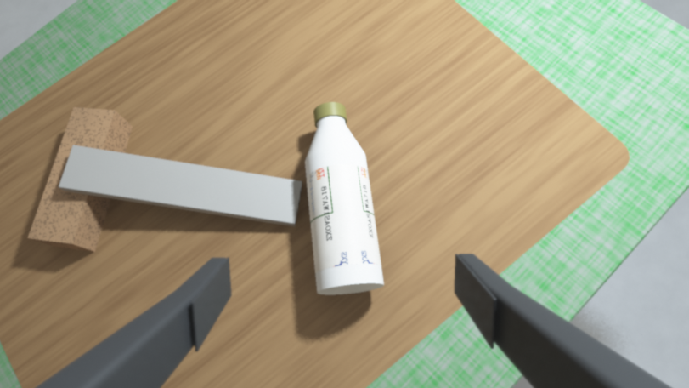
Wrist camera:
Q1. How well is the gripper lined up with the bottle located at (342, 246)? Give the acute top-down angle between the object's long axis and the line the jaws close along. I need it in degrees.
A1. 85°.

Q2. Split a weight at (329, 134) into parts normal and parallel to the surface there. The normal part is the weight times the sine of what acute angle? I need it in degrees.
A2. 66°.

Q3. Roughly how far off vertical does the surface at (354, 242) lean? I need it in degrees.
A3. 72°.

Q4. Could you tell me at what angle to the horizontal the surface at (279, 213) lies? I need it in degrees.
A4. 10°.

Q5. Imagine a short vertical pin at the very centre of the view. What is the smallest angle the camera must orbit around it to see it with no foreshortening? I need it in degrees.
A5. 70°.

